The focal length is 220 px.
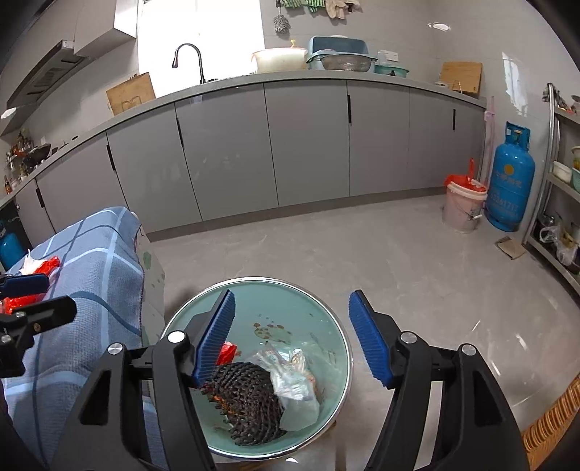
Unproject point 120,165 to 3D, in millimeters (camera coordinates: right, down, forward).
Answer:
(-895, -383, 876)

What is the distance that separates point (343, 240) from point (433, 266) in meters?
0.439

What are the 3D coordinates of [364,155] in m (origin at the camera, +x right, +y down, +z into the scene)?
(0.398, -0.449, 1.107)

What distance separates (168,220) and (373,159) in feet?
3.893

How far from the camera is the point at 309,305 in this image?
260mm

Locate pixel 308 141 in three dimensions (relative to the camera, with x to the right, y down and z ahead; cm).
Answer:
(8.6, -47.2, 102.5)

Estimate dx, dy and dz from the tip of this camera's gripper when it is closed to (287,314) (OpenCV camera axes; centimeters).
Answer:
(-0.6, 7.1, 17.6)

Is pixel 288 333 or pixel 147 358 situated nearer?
pixel 147 358

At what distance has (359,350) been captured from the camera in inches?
22.26

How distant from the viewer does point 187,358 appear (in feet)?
0.212

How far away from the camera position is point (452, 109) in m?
0.991

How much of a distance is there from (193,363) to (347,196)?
125.2 centimetres

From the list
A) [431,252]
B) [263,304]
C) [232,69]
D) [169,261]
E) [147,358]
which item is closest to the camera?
[147,358]

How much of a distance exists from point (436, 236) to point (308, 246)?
2.209ft

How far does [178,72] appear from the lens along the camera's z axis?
1103mm

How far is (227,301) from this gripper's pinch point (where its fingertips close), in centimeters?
4.1

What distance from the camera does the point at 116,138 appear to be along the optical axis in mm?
797

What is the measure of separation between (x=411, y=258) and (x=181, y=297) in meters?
0.991

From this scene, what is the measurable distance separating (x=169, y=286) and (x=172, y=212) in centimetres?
42.5

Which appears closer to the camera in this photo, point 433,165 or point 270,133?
point 270,133

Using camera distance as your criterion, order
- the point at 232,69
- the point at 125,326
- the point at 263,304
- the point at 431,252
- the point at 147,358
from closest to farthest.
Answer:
the point at 147,358 → the point at 125,326 → the point at 263,304 → the point at 431,252 → the point at 232,69

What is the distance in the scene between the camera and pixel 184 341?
0.225 ft

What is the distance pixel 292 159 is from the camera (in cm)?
106.6

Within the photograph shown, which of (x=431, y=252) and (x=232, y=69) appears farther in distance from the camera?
(x=232, y=69)

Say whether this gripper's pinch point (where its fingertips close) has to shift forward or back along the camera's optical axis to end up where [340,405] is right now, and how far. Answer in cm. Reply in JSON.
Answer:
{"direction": "forward", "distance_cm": 3.0}

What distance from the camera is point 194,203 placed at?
3.580 ft

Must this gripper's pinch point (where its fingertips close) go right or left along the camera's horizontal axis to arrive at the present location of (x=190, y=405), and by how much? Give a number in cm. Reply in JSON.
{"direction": "left", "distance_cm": 3.0}
